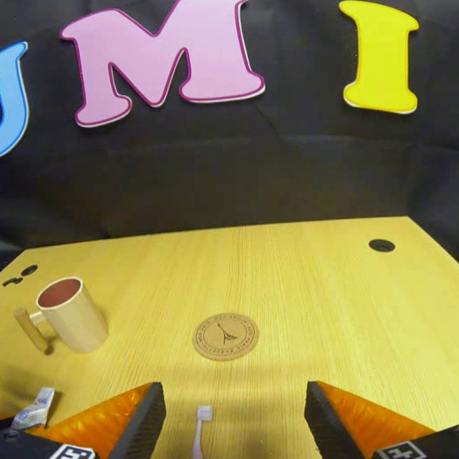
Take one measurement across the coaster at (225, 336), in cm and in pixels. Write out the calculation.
Actual size ≈ 8.6 cm
Edges: (194, 343), (257, 330)
Size in the image = √((257 − 194)² + (343 − 330)²) = 64 px
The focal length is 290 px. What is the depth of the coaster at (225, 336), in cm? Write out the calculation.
Distance from the camera = focal length × actual size / size in the image = 290 × 8.6 / 64 = 39.0 cm
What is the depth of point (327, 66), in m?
0.36
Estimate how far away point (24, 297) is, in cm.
48.3
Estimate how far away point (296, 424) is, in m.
0.24
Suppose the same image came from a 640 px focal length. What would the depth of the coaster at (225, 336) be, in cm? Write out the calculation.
Distance from the camera = focal length × actual size / size in the image = 640 × 8.6 / 64 = 86.0 cm
